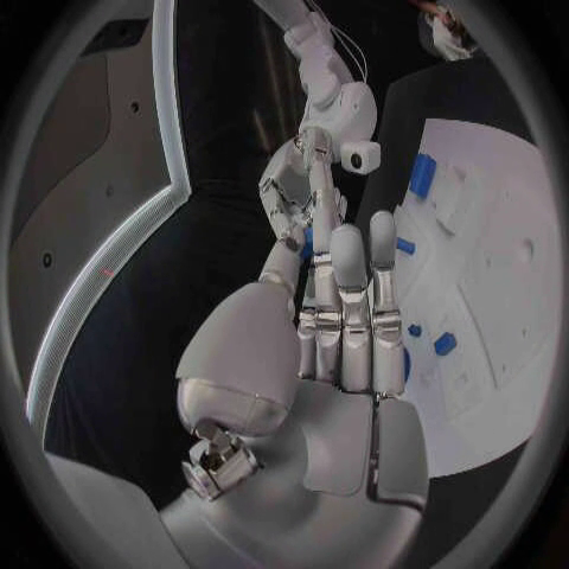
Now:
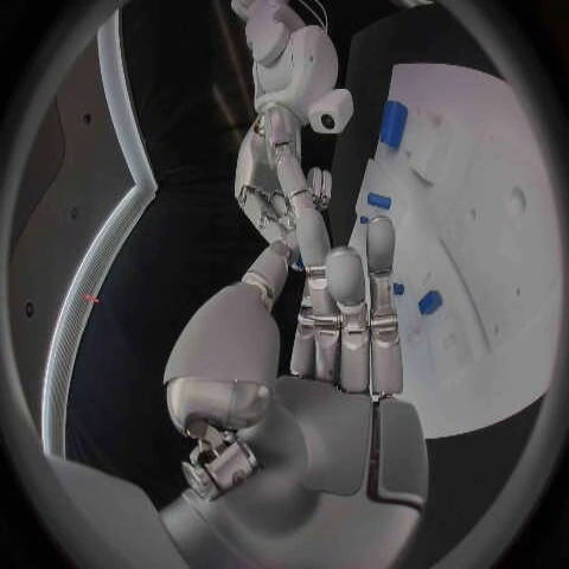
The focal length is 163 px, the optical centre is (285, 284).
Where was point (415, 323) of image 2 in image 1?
[429, 363]
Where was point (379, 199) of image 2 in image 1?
[404, 244]
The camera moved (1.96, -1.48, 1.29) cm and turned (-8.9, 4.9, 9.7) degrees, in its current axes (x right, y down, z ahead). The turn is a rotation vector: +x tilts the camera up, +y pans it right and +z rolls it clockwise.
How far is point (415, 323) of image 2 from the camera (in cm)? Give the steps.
In image 1: (429, 363)
Lens distortion: too large to triangulate
Depth ≈ 17.3 cm
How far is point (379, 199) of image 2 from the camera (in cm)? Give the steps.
In image 1: (404, 244)
Lens distortion: too large to triangulate
Depth ≈ 21.5 cm
